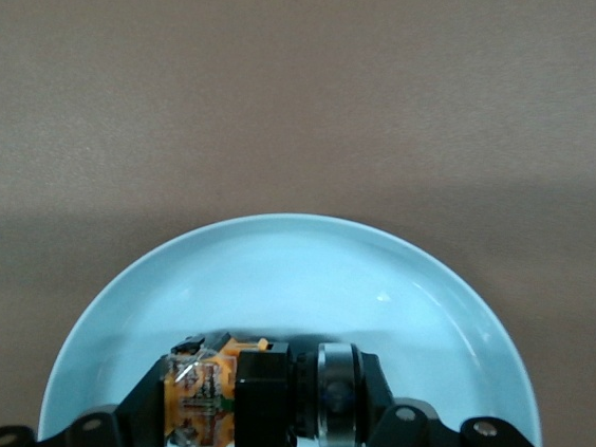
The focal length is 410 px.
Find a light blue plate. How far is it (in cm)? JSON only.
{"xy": [283, 274], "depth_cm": 16.0}
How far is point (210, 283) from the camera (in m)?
0.160
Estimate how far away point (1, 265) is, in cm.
16.6
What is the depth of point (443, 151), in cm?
16.0
